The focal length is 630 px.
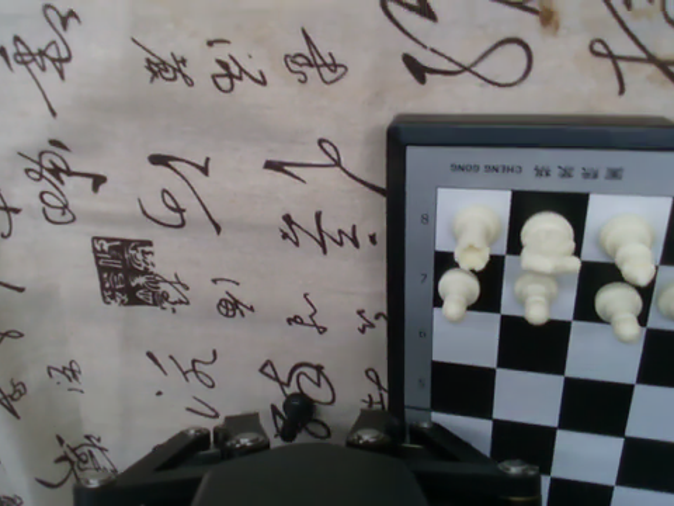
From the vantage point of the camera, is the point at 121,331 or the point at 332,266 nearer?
the point at 332,266

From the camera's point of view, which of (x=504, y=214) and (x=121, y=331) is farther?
(x=121, y=331)

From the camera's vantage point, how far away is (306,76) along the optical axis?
210 mm

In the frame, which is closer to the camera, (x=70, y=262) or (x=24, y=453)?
(x=70, y=262)

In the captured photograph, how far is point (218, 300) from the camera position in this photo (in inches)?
10.29

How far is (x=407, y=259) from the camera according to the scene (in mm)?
217

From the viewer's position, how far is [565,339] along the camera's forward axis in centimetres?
21.6

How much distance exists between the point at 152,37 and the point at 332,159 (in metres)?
0.074

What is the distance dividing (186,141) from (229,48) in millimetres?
39

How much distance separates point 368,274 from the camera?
237mm

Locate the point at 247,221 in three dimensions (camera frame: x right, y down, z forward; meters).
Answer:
(-0.034, -0.012, 0.241)

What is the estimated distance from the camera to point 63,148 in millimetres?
246

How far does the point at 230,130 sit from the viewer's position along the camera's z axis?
225mm

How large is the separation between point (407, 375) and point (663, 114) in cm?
12.1

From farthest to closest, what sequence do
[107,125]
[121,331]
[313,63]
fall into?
[121,331] → [107,125] → [313,63]

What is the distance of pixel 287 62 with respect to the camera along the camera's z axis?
0.687 ft

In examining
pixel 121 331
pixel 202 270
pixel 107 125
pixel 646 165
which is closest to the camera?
pixel 646 165

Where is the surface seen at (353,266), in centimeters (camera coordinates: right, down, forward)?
(0.6, 0.5, 23.7)

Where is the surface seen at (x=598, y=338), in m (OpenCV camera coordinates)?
(0.086, 0.028, 0.213)

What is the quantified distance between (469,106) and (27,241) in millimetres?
192

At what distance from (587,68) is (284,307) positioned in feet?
0.453

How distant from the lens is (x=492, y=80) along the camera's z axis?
0.198 meters

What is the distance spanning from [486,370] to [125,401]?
0.564ft
